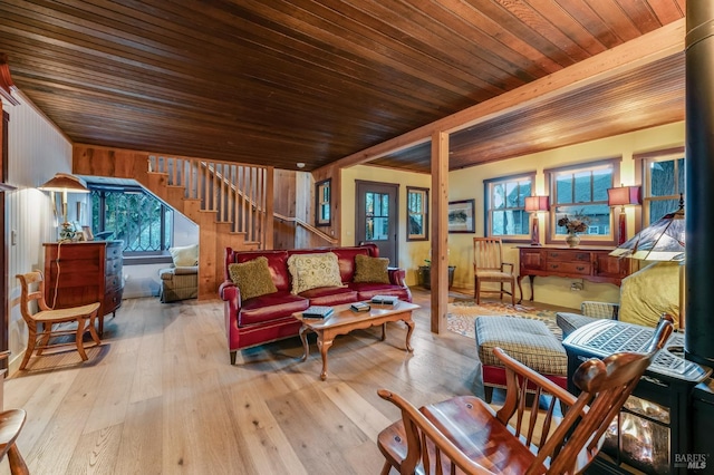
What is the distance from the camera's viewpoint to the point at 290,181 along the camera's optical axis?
275 inches

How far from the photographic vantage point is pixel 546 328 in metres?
2.30

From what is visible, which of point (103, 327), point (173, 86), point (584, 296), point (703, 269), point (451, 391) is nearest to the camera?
point (703, 269)

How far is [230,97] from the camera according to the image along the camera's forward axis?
2887 millimetres

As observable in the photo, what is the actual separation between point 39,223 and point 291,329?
296cm

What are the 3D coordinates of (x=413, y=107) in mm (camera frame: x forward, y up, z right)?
(3135, 1439, 624)

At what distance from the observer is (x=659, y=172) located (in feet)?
12.3

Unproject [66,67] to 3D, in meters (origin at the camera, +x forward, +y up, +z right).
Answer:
(2.33, 1.40, -2.39)

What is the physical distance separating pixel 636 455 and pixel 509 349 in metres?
0.81

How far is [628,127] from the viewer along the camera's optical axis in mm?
3732

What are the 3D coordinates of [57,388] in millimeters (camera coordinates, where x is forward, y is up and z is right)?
(2135, -1140, -2258)

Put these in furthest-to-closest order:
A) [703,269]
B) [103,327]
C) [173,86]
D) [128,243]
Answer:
1. [128,243]
2. [103,327]
3. [173,86]
4. [703,269]

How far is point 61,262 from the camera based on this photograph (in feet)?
9.89

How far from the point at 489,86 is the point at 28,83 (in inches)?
166

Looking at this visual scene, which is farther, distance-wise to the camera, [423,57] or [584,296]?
[584,296]

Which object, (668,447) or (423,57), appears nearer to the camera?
(668,447)

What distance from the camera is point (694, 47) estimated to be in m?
1.03

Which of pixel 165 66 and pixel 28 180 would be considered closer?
pixel 165 66

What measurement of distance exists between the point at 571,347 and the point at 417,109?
274 cm

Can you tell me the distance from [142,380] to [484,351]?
8.76ft

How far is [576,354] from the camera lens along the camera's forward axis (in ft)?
4.21

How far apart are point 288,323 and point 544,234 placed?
4412 millimetres

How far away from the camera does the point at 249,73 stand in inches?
96.3
